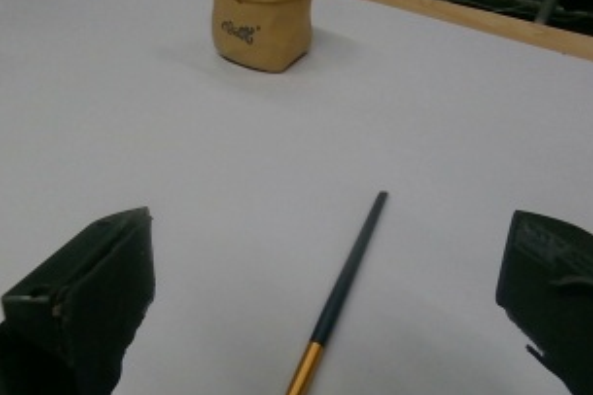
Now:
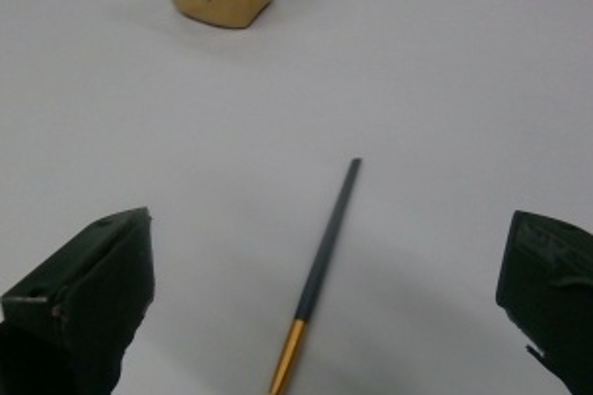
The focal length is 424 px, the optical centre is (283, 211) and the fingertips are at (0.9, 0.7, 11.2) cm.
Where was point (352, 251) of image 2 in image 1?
[374, 279]
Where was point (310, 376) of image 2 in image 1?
out of view
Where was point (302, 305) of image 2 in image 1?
[319, 328]
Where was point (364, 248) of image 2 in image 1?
[384, 273]
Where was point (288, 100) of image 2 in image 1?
[317, 135]
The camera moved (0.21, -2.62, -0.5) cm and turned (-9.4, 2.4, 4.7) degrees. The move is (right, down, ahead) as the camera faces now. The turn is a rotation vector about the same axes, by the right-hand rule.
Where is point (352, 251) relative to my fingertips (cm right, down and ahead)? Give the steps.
Same point in image 1: (374, 279)
Lens distortion: small
With the camera's turn undone = (374, 279) rotated by (9.4, -2.4, -4.7) degrees = (357, 202)
Shift in y = 202 − 251 = -49 px
Pixels from centre = 202 − 211 = -9 px
Depth = (focal length × move down − pixels from centre × move ahead) / shift = (424 × (-2.62) − (-9) × (-0.5)) / (-49) = (-1110.88 − 4.5) / (-49) = -1115.38 / (-49) = 22.8 cm
Right of the camera = (x − centre x) × depth / focal length = (352 − 283) × 22.8 / 424 = 3.7 cm
Down from the camera = (y − centre y) × depth / focal length = (251 − 211) × 22.8 / 424 = 2.2 cm
Offset = (right, down, depth) − fingertips = (3.7, 2.2, 22.8) − (0.9, 0.7, 11.2) = (2.8, 1.5, 11.6) cm
Between the fingers? no
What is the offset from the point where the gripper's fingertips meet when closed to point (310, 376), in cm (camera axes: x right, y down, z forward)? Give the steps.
Same point in image 1: out of view, so can't triangulate
Depth by eye ≈ 19.2 cm
Right of the camera = (x − centre x) × depth / focal length = (310 − 283) × 19.2 / 424 = 1.2 cm
Down from the camera = (y − centre y) × depth / focal length = (376 − 211) × 19.2 / 424 = 7.5 cm
Offset = (right, down, depth) − fingertips = (1.2, 7.5, 19.2) − (0.9, 0.7, 11.2) = (0.3, 6.8, 8.0) cm
Between the fingers? no
